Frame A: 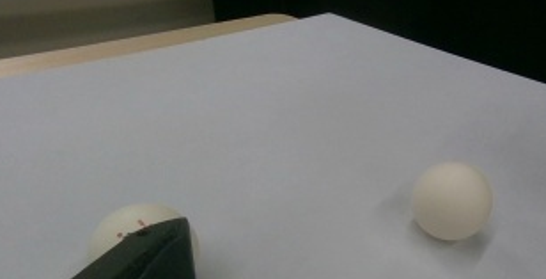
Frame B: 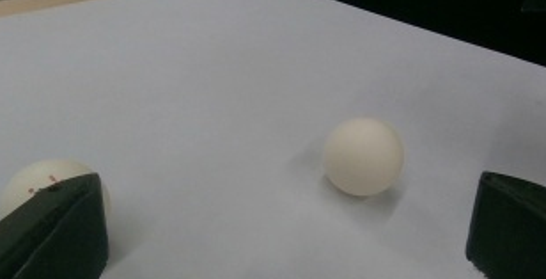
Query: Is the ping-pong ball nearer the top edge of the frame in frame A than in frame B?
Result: No.
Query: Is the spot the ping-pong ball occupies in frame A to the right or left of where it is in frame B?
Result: Right.
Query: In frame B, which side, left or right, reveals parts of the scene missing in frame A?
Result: Right.
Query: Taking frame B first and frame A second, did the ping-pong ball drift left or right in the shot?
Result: Right.
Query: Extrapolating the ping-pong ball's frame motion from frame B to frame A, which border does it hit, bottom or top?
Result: Bottom.
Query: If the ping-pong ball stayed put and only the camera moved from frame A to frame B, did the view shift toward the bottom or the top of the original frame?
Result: The bottom.
